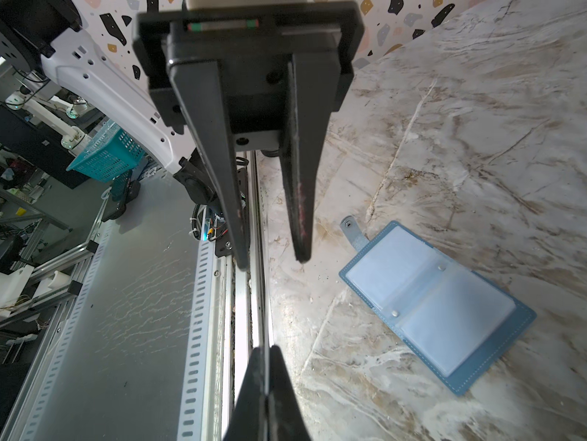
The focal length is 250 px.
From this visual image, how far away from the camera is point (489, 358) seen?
0.249 meters

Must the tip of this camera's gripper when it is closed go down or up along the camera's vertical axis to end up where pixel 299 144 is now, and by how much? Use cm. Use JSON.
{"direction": "up", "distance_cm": 7.9}

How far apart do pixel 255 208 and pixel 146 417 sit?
347mm

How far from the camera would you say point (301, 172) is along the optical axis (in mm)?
105

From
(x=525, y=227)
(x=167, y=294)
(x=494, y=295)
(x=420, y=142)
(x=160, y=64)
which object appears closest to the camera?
(x=160, y=64)

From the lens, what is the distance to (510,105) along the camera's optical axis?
15.09 inches

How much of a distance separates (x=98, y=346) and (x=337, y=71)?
59.2 cm

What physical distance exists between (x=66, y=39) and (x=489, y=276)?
54.2 cm

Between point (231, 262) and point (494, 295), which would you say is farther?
point (231, 262)

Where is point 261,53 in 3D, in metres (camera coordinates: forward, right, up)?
(0.098, -0.013, 0.063)

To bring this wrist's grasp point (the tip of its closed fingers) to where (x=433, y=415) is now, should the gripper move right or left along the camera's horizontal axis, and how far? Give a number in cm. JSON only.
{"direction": "right", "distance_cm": 13.8}

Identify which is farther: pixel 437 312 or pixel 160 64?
pixel 437 312

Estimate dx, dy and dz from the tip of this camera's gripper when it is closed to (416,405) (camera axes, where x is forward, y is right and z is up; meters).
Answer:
(0.156, 0.127, -0.114)

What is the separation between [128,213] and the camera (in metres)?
0.657

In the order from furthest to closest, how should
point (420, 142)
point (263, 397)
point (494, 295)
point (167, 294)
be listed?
point (167, 294) → point (420, 142) → point (494, 295) → point (263, 397)

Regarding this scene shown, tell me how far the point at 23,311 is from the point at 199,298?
58.4 cm

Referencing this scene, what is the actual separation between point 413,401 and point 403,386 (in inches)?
0.50

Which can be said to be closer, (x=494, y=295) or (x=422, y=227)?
(x=494, y=295)

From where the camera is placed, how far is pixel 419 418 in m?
0.244

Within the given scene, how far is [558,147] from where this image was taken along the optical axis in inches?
12.98

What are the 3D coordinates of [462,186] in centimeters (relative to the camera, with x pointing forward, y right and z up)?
(34.7, 21.6, 4.2)

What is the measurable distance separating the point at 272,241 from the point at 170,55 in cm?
33.9

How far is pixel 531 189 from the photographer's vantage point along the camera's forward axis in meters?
0.316

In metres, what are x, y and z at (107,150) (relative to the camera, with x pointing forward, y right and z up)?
(0.680, -0.560, 0.196)

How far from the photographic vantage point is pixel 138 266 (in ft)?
1.695

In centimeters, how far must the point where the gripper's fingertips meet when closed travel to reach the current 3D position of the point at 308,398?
23.4

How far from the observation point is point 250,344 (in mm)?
341
